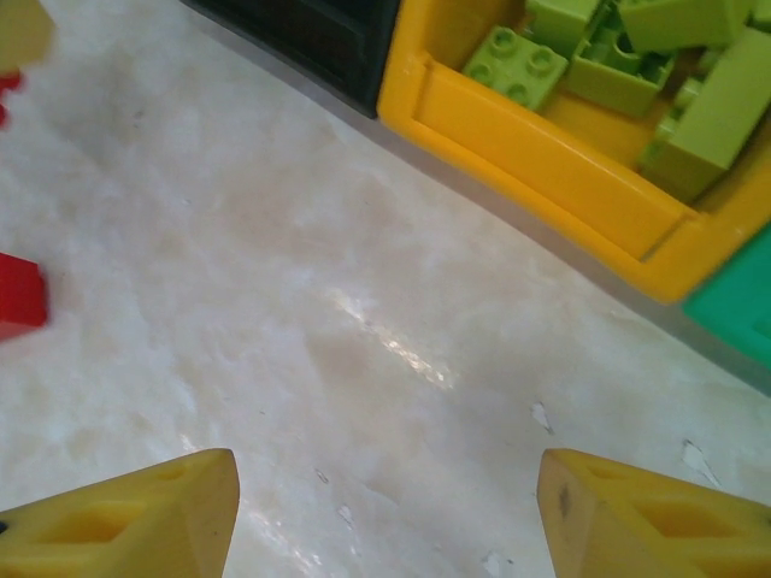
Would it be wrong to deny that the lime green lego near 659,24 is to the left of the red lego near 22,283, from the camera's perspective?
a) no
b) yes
a
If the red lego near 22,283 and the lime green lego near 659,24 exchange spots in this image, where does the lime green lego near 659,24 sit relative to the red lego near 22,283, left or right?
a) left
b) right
a
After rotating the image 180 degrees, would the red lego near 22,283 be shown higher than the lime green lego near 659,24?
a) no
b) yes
b
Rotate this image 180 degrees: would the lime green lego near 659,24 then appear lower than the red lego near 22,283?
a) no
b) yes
b
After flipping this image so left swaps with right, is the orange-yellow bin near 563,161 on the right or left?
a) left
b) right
a
